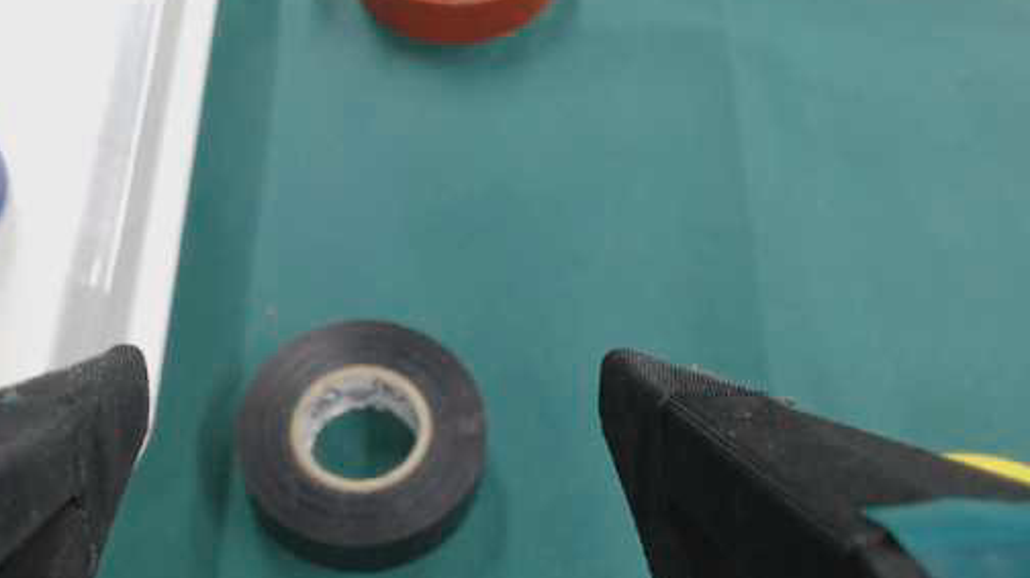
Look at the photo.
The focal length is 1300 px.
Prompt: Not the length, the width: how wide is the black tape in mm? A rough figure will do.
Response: My estimate is 64 mm.

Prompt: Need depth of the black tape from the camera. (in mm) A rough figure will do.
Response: 354 mm.

